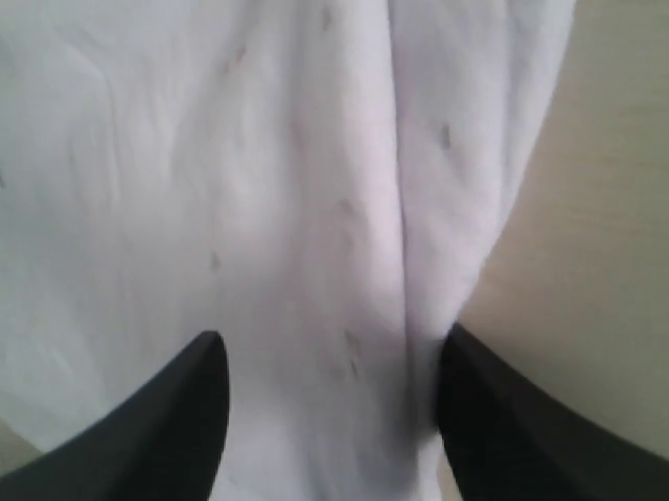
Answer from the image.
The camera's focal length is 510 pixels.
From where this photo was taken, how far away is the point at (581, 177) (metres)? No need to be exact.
0.09 m
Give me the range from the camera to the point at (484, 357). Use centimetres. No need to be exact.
10 cm
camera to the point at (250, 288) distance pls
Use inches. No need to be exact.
6 in
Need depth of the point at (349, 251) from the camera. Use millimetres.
125 mm
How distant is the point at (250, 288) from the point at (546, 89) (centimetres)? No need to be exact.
10 cm
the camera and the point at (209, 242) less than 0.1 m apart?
No
